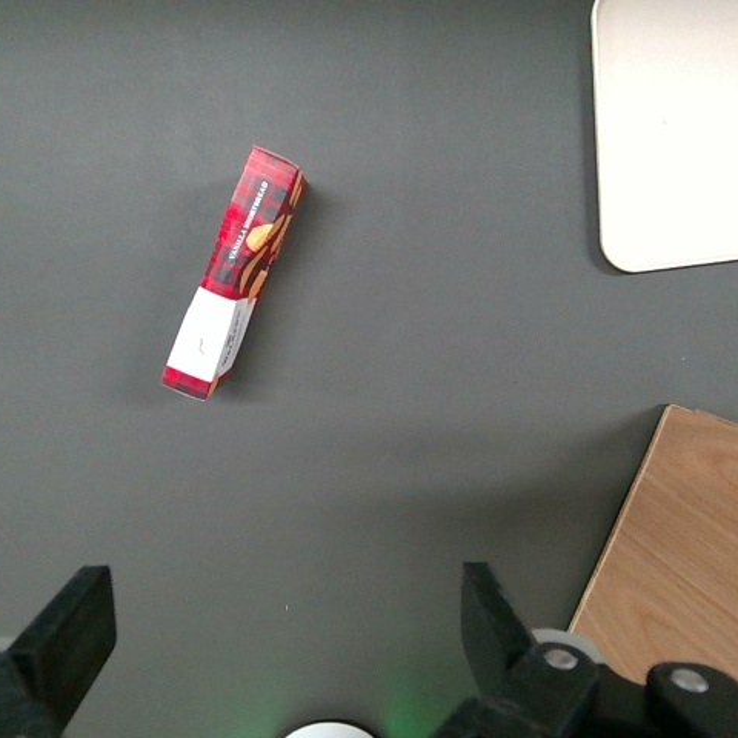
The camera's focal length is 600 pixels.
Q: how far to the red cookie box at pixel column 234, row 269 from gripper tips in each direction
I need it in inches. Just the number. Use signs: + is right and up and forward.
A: (-2.4, 3.3, 13.1)
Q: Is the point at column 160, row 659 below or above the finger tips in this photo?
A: below
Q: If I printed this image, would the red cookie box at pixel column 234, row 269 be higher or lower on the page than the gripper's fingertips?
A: higher
